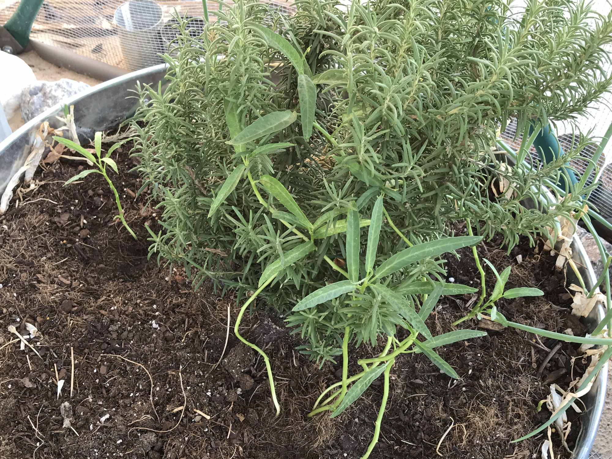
**From where the camera stands, is the light green stem at (254, 346) or the broad green leaf at (423, 252) closer?**
The broad green leaf.

**What's the real length of the broad green leaf at (423, 252), longest dimension (centimetres)? Round it.**
~9 centimeters.

**In three-dimensional space, how far apart are the light gray stone at (47, 95) and the light green stem at (254, 346) (centimetres)? Round it.**
~61 centimeters.

